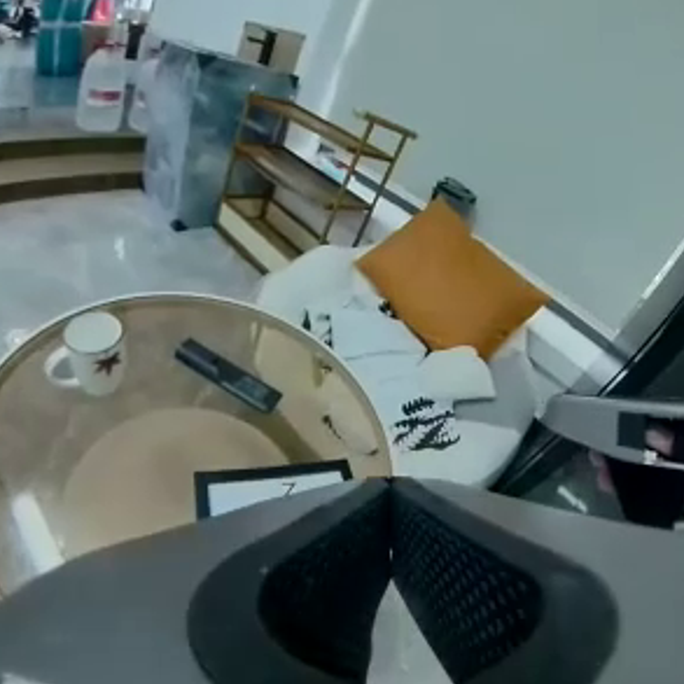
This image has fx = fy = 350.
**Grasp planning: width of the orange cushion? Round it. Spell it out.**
thirty-six centimetres

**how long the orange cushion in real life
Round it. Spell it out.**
fifty-one centimetres

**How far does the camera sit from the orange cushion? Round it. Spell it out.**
one hundred twelve centimetres

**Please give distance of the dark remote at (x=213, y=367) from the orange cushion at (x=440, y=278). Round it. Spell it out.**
seventy-eight centimetres

